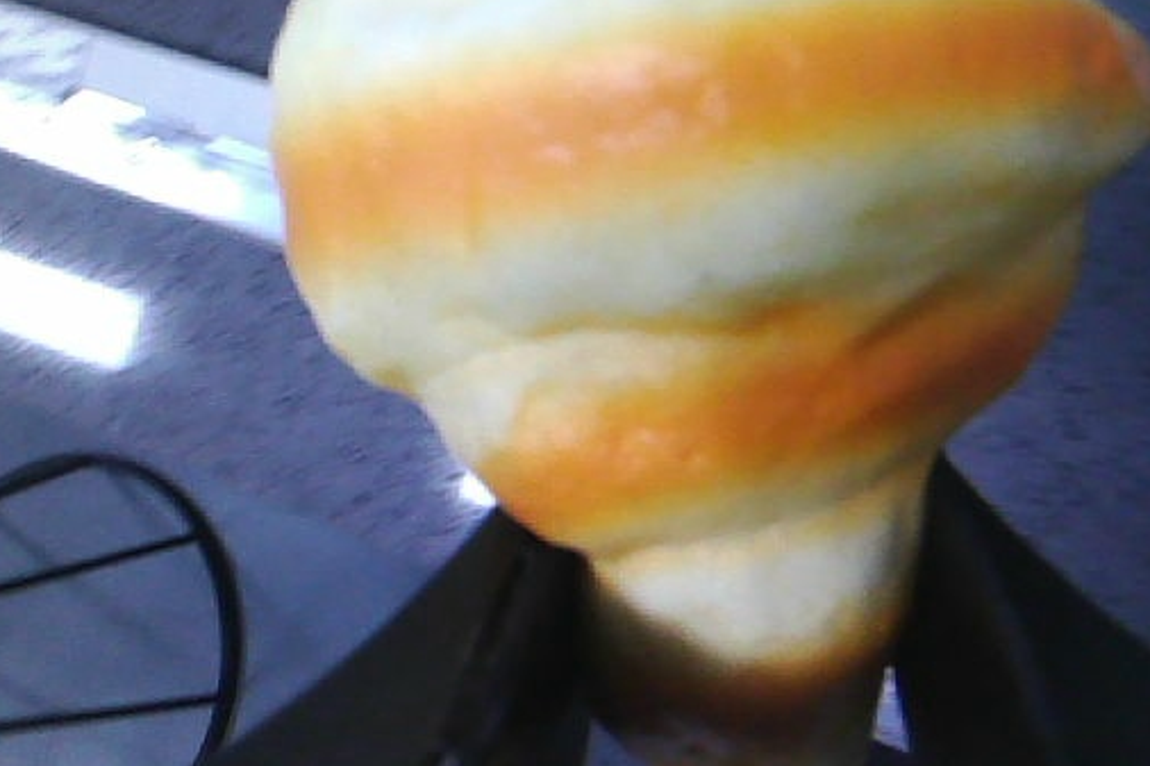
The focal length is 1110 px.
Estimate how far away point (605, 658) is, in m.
0.098
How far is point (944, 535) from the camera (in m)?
0.095
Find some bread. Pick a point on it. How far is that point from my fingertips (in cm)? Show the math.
Where the fingertips would meet: pixel (732, 540), depth ≈ 11.7 cm
Bread: pixel (705, 92), depth ≈ 7.3 cm
Forward = object depth − fingertip depth = 7.3 − 11.7 = -4.4 cm
Right of the fingertips ≈ -0.2 cm
Down from the fingertips ≈ -4.1 cm
Straight-line distance = √(forward² + right² + down²) = √((-4.4)² + (-0.2)² + (-4.1)²) = 6.0 cm
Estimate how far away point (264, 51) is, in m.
0.322
